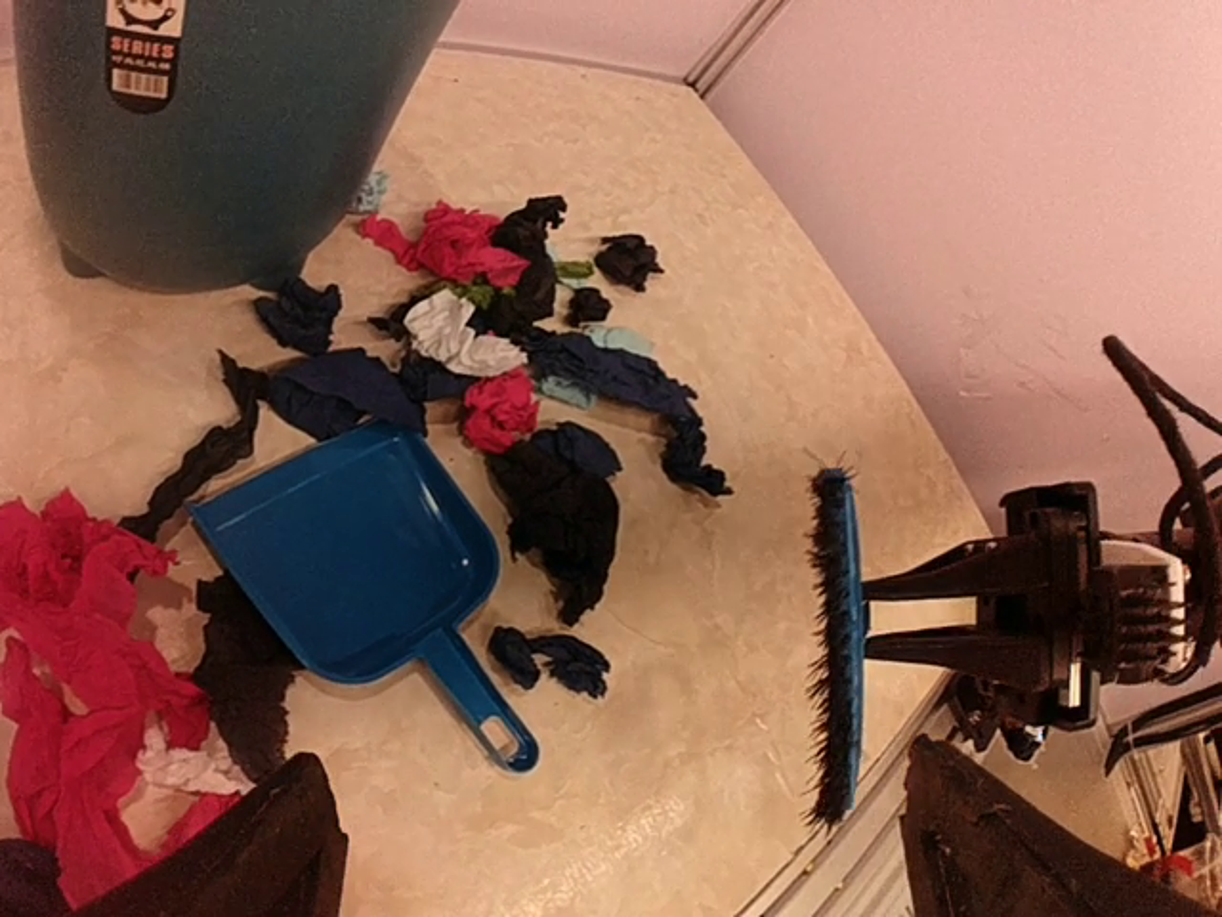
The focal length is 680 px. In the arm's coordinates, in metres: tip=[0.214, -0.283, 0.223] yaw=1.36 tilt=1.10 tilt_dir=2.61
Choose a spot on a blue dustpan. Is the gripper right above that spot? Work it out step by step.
Blue dustpan: pixel (354, 543)
Spot straight below the gripper: (361, 810)
Error right in the image ≈ -0.017 m
Error up in the image ≈ 0.124 m
Image right, in the arm's axes = (cos(yaw), sin(yaw)) = (cos(1.36), sin(1.36)) = (0.209, 0.978)
Image up, in the arm's axes = (-sin(yaw), cos(yaw)) = (-0.978, 0.209)
Move = error right × image right + error up × image up = -0.017 × (0.209, 0.978) + 0.124 × (-0.978, 0.209) = (-0.125, 0.009) m
Target = tip + move = (0.214, -0.283) + (-0.125, 0.009) = (0.089, -0.274) m
Length of the move = √((-0.125)² + 0.009²) = 0.125 m
Lined up (within 0.02 m)? 0.125 ≥ 0.02, so no
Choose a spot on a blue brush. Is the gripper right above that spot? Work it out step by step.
Blue brush: pixel (837, 677)
Spot straight below the gripper: (361, 810)
Error right in the image ≈ 0.098 m
Error up in the image ≈ 0.035 m
Image right, in the arm's axes = (cos(yaw), sin(yaw)) = (cos(1.36), sin(1.36)) = (0.209, 0.978)
Image up, in the arm's axes = (-sin(yaw), cos(yaw)) = (-0.978, 0.209)
Move = error right × image right + error up × image up = 0.098 × (0.209, 0.978) + 0.035 × (-0.978, 0.209) = (-0.014, 0.103) m
Target = tip + move = (0.214, -0.283) + (-0.014, 0.103) = (0.200, -0.180) m
Length of the move = √((-0.014)² + 0.103²) = 0.104 m
Lined up (within 0.02 m)? 0.104 ≥ 0.02, so no
